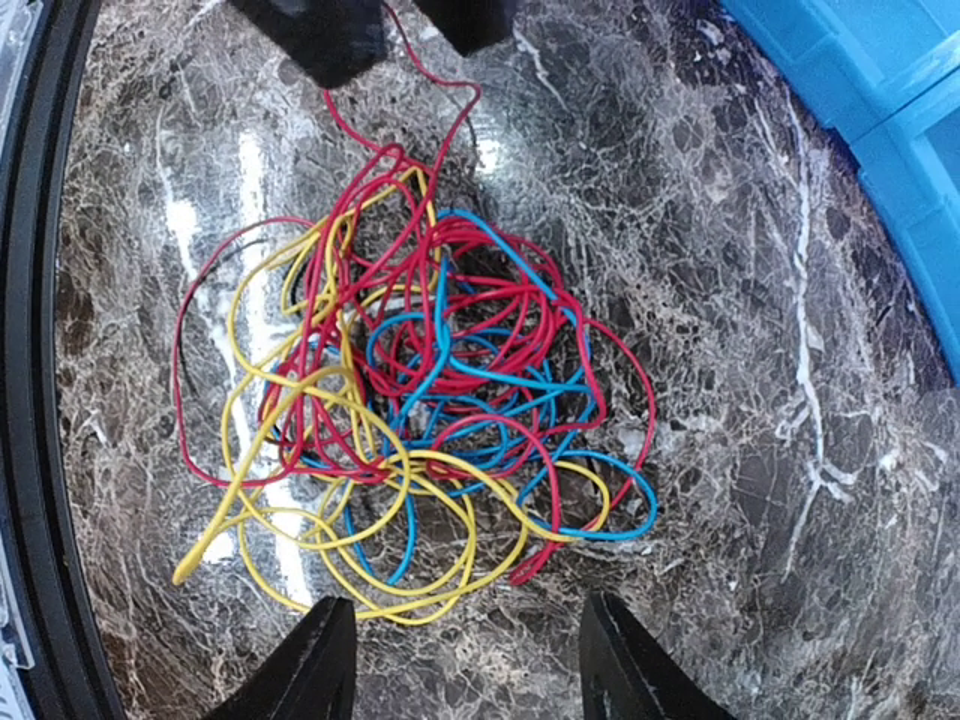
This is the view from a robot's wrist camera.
You're looking through the wrist camera. How would you move to aim straight at the blue plastic bin seen at (858, 59)? Answer: Centering the claw on the blue plastic bin seen at (858, 59) means moving it 6 inches to the right and 5 inches up.
remaining end effector advance to the blue plastic bin seen at (858, 59)? Answer: For the fingertips to be even with the blue plastic bin seen at (858, 59), the arm must advance 5 inches.
